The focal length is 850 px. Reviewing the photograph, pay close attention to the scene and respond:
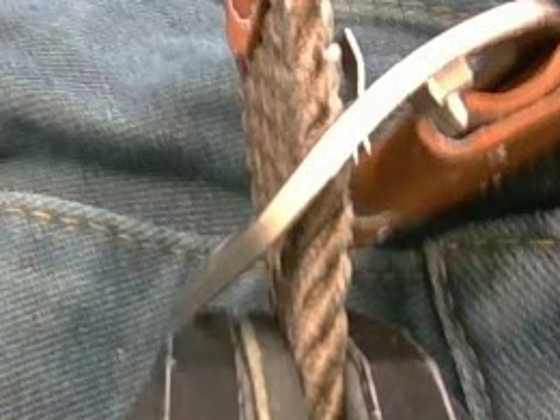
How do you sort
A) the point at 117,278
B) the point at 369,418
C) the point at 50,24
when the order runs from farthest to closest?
1. the point at 50,24
2. the point at 117,278
3. the point at 369,418

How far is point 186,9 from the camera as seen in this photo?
0.145 m

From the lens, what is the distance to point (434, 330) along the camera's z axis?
0.101 m

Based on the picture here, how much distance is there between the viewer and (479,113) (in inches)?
3.42

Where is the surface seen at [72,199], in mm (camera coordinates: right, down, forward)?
(-30, -1, 122)

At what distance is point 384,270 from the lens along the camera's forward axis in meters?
0.107

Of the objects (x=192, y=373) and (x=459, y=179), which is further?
(x=459, y=179)

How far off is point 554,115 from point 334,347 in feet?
0.117

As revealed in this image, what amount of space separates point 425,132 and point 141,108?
55 mm

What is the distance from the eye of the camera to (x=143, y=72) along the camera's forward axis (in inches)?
5.26

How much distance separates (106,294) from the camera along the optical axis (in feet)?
0.360

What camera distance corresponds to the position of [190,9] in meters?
0.145

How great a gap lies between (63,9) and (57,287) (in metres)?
0.057

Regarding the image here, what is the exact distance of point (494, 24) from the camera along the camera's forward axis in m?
0.085

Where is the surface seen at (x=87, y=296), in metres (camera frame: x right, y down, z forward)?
(-0.025, 0.011, 0.109)

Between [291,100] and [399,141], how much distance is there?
16mm

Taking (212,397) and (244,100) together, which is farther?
(244,100)
